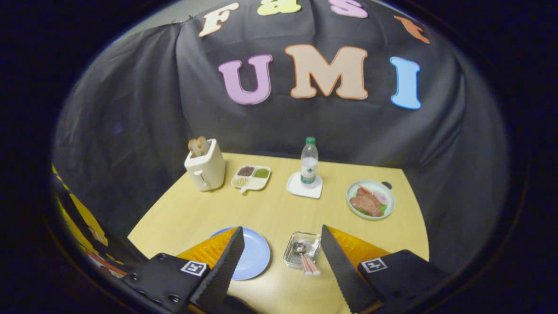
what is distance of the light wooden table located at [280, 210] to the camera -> 497 mm
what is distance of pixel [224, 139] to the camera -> 896 mm
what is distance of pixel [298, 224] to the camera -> 438 mm
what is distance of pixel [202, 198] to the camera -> 574 mm
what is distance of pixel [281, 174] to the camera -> 678 mm
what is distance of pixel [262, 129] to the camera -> 781 mm
